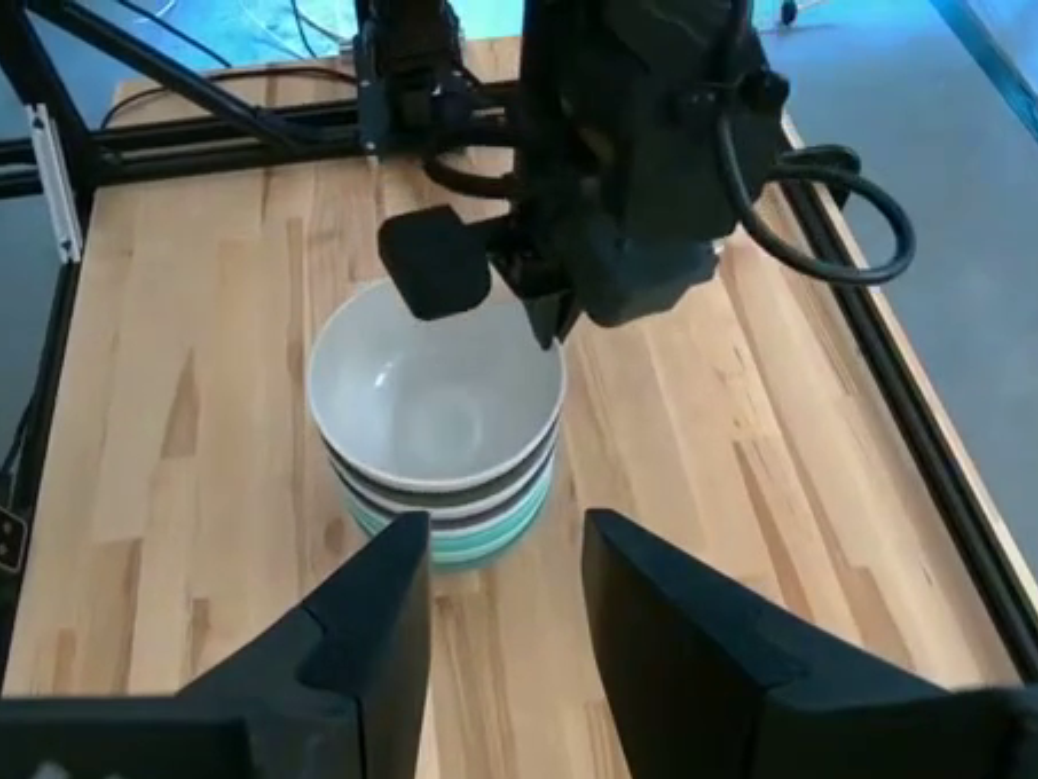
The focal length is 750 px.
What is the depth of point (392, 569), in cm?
8.3
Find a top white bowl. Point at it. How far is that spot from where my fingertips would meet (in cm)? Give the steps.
Where the fingertips would meet: at (516, 542), depth ≈ 10.9 cm
Top white bowl: at (434, 392), depth ≈ 51.8 cm
Forward = object depth - fingertip depth = 51.8 - 10.9 = 40.9 cm
Right of the fingertips ≈ -1.7 cm
Down from the fingertips ≈ -3.4 cm
Straight-line distance = √(forward² + right² + down²) = √(40.9² + (-1.7)² + (-3.4)²) = 41.1 cm
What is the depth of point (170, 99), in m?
0.879
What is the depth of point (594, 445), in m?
0.634
